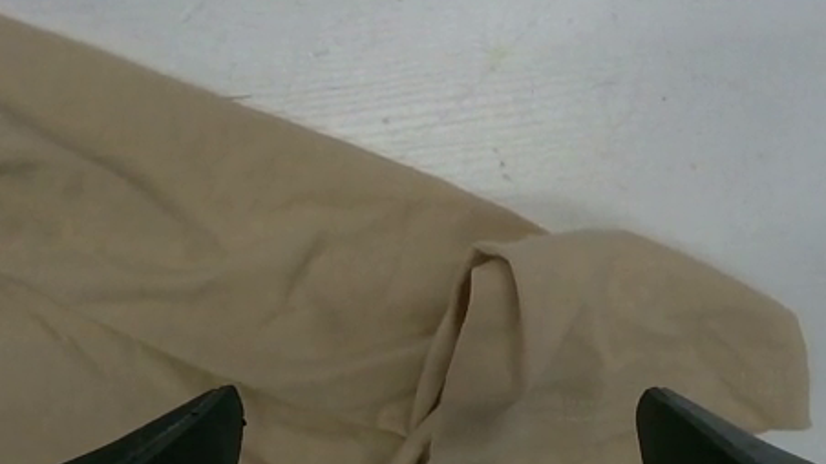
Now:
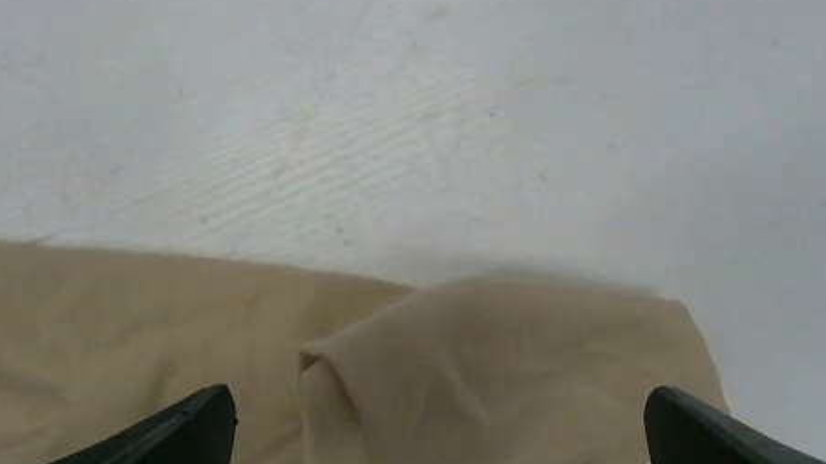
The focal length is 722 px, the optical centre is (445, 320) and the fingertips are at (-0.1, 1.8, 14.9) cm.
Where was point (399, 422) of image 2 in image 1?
[547, 336]
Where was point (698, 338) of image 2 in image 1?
[801, 348]
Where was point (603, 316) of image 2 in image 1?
[728, 301]
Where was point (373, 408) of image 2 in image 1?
[531, 315]
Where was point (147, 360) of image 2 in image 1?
[302, 234]
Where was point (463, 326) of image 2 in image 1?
[616, 269]
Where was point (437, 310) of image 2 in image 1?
[599, 248]
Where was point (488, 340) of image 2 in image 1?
[631, 289]
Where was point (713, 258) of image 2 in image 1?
out of view
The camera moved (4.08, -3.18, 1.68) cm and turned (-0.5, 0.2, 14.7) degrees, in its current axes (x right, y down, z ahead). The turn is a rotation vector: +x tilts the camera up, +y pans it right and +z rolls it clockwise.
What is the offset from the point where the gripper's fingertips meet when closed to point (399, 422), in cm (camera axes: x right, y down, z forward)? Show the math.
Same point in image 1: (547, 336)
Lens distortion: small
Without the rotation = (547, 336) rotated by (0.5, -0.2, -14.7) degrees = (544, 304)
Shift in x = 544 - 399 = 145 px
Pixels from centre = 544 - 445 = 99 px
Depth = (focal length * move right - pixels from centre * move ahead) / shift = (722 * 4.08 - 99 * 1.68) / 145 = (2945.76 - 166.32) / 145 = 2779.44 / 145 = 19.2 cm
Right of the camera = (x - centre x) * depth / focal length = (399 - 445) * 19.2 / 722 = -1.2 cm
Down from the camera = (y - centre y) * depth / focal length = (422 - 320) * 19.2 / 722 = 2.7 cm
Offset = (right, down, depth) - fingertips = (-1.2, 2.7, 19.2) - (-0.1, 1.8, 14.9) = (-1.1, 0.9, 4.3) cm
Between the fingers? no
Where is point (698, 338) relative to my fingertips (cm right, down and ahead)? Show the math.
Same point in image 1: (801, 348)
Lens distortion: small
Without the rotation = (801, 348) rotated by (0.5, -0.2, -14.7) degrees = (793, 251)
Shift in x = 793 - 698 = 95 px
Pixels from centre = 793 - 445 = 348 px
Depth = (focal length * move right - pixels from centre * move ahead) / shift = (722 * 4.08 - 348 * 1.68) / 95 = (2945.76 - 584.64) / 95 = 2361.12 / 95 = 24.9 cm
Right of the camera = (x - centre x) * depth / focal length = (698 - 445) * 24.9 / 722 = 8.7 cm
Down from the camera = (y - centre y) * depth / focal length = (338 - 320) * 24.9 / 722 = 0.6 cm
Offset = (right, down, depth) - fingertips = (8.7, 0.6, 24.9) - (-0.1, 1.8, 14.9) = (8.8, -1.2, 10.0) cm
Between the fingers? no
